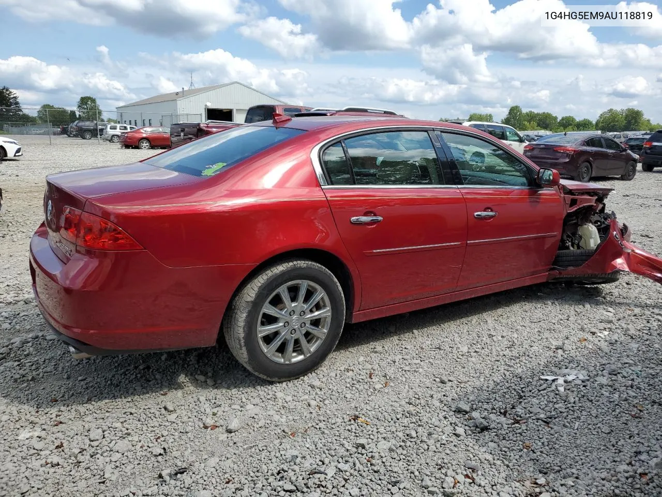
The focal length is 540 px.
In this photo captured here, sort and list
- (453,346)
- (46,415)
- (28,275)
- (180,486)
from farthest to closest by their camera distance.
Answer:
(28,275) → (453,346) → (46,415) → (180,486)

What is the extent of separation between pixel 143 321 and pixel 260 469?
3.22 ft

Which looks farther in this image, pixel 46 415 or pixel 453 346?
pixel 453 346

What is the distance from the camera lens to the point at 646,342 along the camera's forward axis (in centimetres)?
408

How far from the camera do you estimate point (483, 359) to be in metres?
3.77

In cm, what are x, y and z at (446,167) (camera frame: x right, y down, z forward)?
(85, -60, 400)

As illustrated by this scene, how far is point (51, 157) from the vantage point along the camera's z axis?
2039cm

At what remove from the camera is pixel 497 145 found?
444 cm

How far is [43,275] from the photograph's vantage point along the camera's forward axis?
3.02m

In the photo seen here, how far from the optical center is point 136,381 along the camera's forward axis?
3.36 meters

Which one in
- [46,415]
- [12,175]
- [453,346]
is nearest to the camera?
[46,415]

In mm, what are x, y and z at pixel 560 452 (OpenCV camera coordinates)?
(1165, 1034, 2736)

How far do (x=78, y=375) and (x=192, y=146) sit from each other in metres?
1.80

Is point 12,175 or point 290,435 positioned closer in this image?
point 290,435

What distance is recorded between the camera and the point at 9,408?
302 centimetres

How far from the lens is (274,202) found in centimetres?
311

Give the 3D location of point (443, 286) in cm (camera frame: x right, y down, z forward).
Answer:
(84, 28, 400)

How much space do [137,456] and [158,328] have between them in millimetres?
647

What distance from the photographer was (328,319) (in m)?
3.39

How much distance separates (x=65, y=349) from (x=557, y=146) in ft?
46.9

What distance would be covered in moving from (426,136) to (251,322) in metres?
1.93

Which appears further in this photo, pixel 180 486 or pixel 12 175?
pixel 12 175

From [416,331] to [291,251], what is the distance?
1472mm
